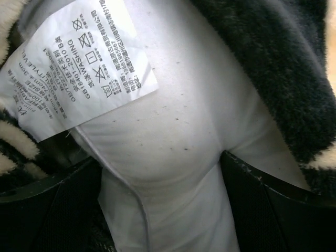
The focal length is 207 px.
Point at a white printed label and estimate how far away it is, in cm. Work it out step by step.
Position in the image: (79, 69)
Endpoints: (47, 17), (92, 118)
Size in the image = √((92 − 47)² + (118 − 17)²) = 111 px
Actual size ≈ 5.5 cm
Depth = focal length × actual size ÷ size in the image = 207 × 5.5 ÷ 111 = 10.3 cm
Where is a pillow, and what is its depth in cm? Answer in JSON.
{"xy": [178, 136], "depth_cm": 11.6}
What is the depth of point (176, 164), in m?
0.12
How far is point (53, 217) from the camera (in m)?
0.08
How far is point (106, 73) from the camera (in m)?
0.11
